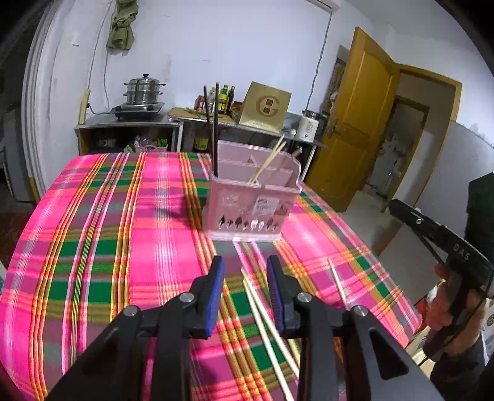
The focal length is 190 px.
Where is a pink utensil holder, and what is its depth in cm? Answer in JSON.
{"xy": [240, 210], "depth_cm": 29.7}
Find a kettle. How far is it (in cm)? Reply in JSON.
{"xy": [307, 130], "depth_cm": 125.6}
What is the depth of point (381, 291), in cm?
29.0
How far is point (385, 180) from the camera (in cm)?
326.4
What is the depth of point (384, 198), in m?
3.323
